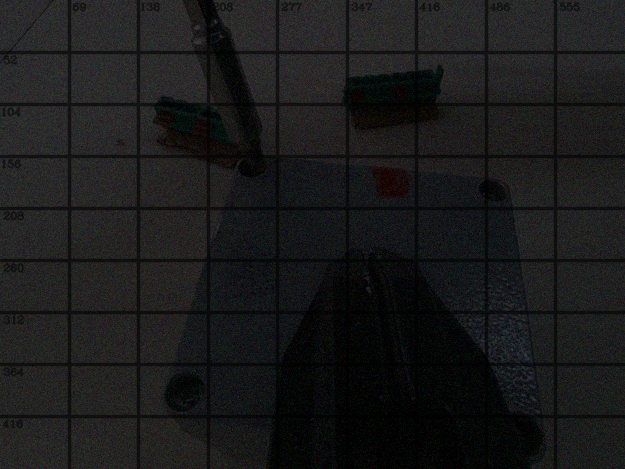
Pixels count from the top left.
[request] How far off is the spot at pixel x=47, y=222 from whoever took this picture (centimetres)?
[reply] approximately 16.0 centimetres
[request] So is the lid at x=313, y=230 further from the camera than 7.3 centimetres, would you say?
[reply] yes
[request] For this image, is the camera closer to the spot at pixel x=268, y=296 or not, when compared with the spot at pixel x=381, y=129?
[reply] yes
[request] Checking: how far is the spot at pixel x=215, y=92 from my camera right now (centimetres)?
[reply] approximately 10.0 centimetres
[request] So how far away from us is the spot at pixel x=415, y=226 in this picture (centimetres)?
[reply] approximately 10.4 centimetres
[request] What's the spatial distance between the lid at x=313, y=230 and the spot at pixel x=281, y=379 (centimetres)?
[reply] approximately 4.0 centimetres
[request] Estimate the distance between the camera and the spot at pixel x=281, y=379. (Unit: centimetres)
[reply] approximately 7.0 centimetres
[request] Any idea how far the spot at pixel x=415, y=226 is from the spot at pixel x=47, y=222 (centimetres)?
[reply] approximately 13.3 centimetres
